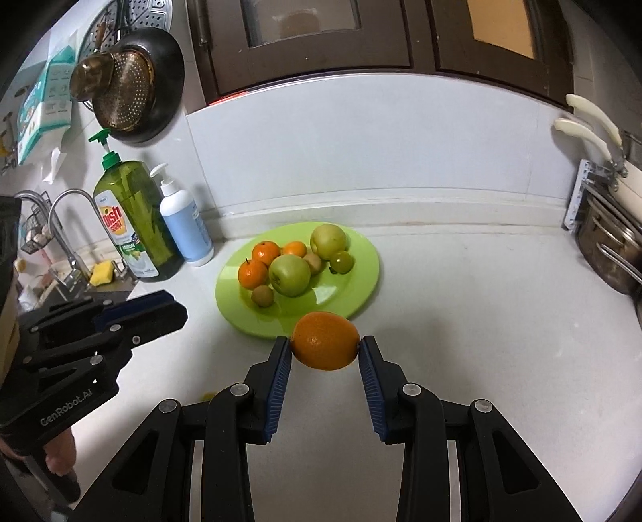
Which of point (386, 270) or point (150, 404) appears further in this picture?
point (386, 270)

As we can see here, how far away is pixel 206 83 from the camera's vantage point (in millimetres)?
308

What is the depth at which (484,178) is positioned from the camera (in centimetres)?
33.4

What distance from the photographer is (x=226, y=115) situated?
30.3cm

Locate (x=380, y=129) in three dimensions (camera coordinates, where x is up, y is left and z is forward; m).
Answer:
(0.215, -0.082, 0.311)

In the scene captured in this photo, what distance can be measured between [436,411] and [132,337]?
0.458ft

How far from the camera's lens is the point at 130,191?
0.28 metres

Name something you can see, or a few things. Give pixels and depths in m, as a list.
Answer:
- dish soap bottle [133,217]: 0.297 m
- blue pump bottle [185,225]: 0.342 m
- white counter [462,289]: 0.280 m

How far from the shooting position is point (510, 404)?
0.537ft

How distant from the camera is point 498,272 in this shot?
0.29 metres

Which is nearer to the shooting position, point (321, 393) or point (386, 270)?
point (321, 393)

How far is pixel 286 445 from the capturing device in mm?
179

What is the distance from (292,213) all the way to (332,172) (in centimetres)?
9.7

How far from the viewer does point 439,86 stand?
0.25 meters

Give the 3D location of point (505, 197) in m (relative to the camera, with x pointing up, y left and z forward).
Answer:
(0.143, -0.329, 0.345)

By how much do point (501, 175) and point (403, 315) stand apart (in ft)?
1.04

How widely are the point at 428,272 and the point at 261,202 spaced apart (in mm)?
297

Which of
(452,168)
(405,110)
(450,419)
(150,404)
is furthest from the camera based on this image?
(452,168)
